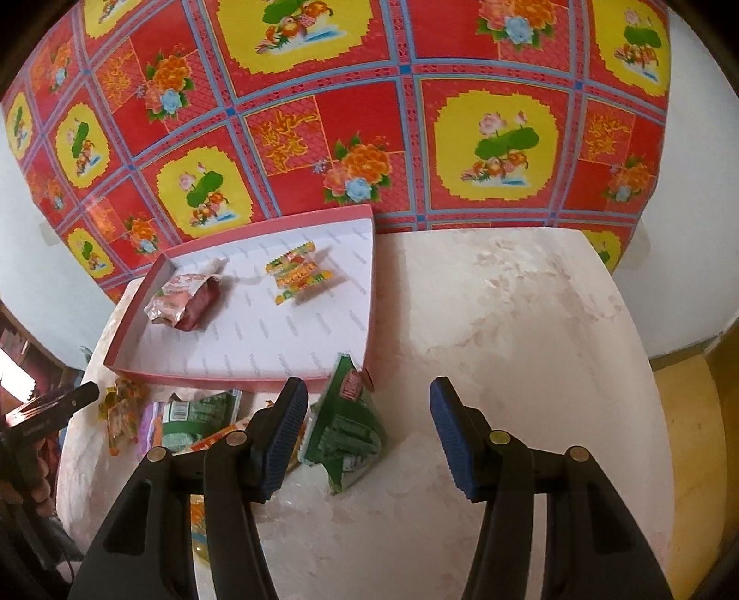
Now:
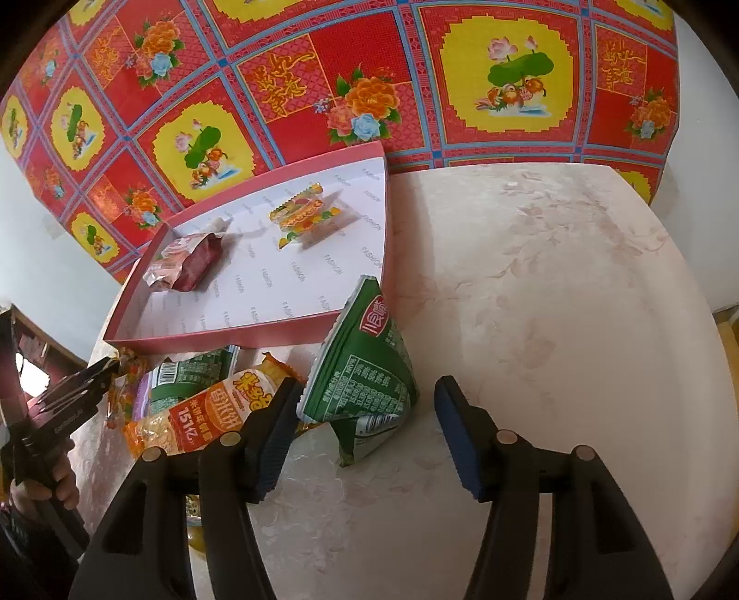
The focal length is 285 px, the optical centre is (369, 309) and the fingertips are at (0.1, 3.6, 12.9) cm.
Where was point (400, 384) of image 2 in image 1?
[374, 434]
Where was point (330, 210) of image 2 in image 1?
[322, 273]
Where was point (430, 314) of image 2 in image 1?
[403, 376]
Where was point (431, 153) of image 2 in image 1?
[415, 217]
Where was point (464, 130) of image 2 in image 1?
[448, 198]
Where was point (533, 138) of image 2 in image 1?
[511, 205]
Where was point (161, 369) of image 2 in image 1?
[172, 407]
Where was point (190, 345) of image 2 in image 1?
[193, 383]
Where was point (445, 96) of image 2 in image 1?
[434, 167]
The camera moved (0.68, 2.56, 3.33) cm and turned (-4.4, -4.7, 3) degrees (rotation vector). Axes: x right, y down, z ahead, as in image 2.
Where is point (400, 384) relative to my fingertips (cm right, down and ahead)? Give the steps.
Same point in image 1: (374, 434)
Lens distortion: too large to triangulate
Depth: about 10.2 cm
Right of the camera = (x - centre x) * depth / focal length = (400 - 369) * 10.2 / 285 = 1.1 cm
Down from the camera = (y - centre y) * depth / focal length = (384 - 309) * 10.2 / 285 = 2.7 cm
From the fingertips = (right, down, depth) - fingertips = (1.1, 2.7, 10.2) - (0.1, 3.6, 12.9) = (1.0, -0.9, -2.7) cm
Between the fingers? maybe
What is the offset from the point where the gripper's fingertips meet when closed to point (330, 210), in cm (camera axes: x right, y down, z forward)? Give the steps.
Same point in image 1: (322, 273)
Lens distortion: too large to triangulate
Depth: about 19.4 cm
Right of the camera: about -2.8 cm
Down from the camera: about -7.1 cm
From the fingertips = (right, down, depth) - fingertips = (-2.8, -7.1, 19.4) - (0.1, 3.6, 12.9) = (-2.9, -10.7, 6.5) cm
Between the fingers? no
